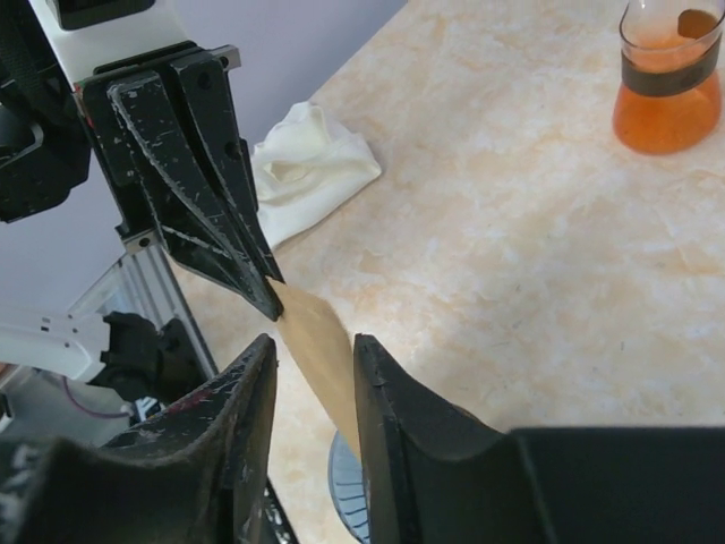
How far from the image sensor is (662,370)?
16.63 inches

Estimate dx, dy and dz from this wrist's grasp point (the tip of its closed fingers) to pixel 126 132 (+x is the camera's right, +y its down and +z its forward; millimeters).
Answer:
(-91, -84, 62)

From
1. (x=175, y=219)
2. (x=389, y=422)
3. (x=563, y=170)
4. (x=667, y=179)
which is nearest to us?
(x=389, y=422)

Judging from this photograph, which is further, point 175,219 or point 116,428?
point 116,428

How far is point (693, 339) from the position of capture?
42.2 cm

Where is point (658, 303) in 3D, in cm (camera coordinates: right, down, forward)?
(25.9, 2.7, 44.5)

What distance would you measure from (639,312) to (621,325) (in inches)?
0.77

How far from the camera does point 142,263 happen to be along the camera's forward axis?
2.610 feet

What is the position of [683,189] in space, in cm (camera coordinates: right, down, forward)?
(30.0, -7.7, 47.7)

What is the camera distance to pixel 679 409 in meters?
0.41

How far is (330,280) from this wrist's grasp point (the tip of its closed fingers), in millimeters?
468

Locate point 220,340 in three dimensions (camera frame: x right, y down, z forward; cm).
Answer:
(-19.5, 9.3, 65.7)

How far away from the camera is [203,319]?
68.7 cm

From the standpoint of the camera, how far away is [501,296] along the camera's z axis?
0.51 metres

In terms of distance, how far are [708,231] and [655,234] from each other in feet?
0.13

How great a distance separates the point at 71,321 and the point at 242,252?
1.248 ft

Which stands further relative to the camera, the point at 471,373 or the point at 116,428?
the point at 116,428

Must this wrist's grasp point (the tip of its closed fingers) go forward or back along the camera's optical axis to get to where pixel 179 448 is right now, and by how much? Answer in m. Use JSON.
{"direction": "back", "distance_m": 0.082}

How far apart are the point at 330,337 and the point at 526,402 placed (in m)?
0.30

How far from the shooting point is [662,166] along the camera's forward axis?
49.4cm

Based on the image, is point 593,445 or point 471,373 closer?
point 593,445

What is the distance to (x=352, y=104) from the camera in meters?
0.73

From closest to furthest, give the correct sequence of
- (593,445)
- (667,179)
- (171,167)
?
(593,445)
(171,167)
(667,179)

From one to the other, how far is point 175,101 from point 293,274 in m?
0.44

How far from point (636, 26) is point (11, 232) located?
828 mm

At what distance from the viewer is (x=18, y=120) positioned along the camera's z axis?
277 mm

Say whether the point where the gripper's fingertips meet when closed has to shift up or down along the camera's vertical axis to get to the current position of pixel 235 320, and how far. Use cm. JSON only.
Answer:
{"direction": "down", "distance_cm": 4.4}
